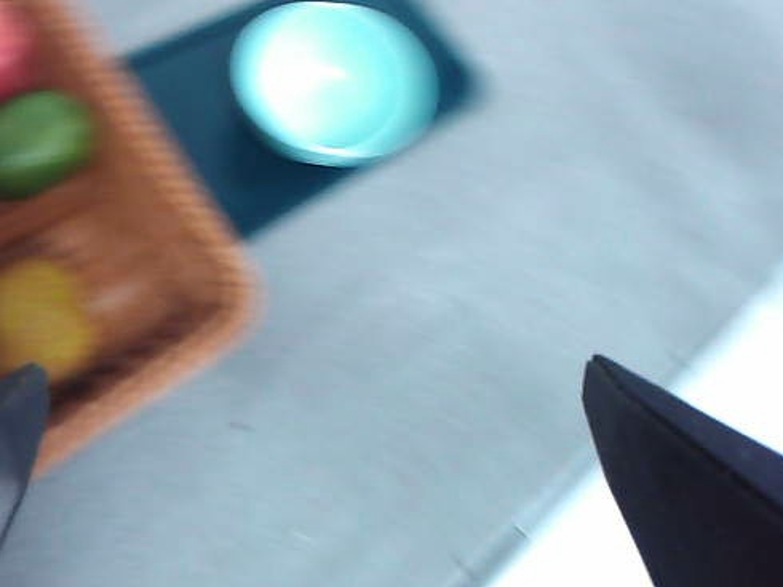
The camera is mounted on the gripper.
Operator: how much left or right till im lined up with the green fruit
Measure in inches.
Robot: 6.5 in left.
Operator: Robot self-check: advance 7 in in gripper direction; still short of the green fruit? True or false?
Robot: True.
